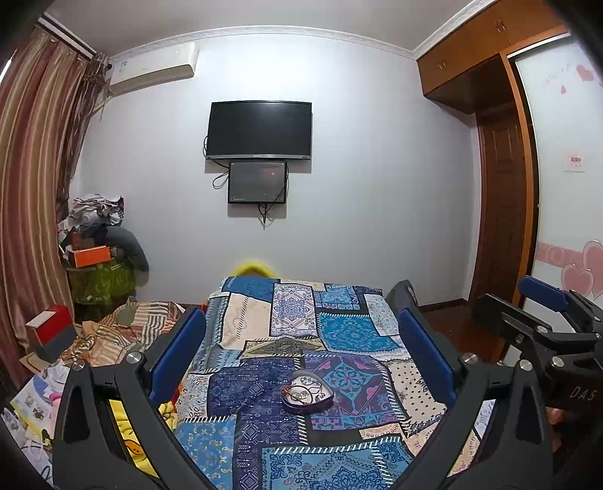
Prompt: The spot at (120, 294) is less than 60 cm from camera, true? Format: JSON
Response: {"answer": false}

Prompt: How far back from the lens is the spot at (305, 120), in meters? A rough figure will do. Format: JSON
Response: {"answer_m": 1.47}

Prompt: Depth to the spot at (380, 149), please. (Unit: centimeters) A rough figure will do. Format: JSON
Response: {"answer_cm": 164}

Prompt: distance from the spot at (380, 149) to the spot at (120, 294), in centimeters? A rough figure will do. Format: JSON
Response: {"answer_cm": 225}

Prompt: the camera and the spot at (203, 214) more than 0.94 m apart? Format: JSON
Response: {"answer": true}

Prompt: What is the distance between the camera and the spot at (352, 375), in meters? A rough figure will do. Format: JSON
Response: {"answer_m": 0.45}

